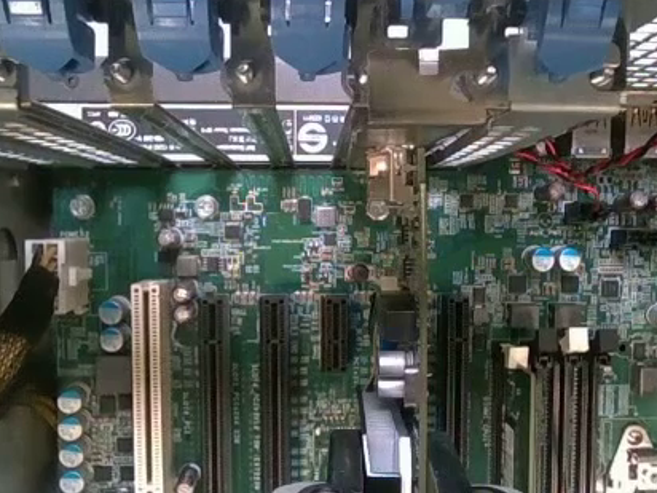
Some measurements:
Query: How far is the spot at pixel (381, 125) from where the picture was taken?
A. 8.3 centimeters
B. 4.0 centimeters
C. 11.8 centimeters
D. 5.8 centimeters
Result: C.
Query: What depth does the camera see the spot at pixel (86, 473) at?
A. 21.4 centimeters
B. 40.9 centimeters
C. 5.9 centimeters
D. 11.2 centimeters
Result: A.
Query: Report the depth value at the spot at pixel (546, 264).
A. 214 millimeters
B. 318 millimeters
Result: A.
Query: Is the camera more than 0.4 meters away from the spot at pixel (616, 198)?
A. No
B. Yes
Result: A.
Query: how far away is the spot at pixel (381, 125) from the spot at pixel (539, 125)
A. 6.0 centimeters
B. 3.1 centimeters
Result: B.
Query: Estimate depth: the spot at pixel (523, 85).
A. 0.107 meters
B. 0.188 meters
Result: A.
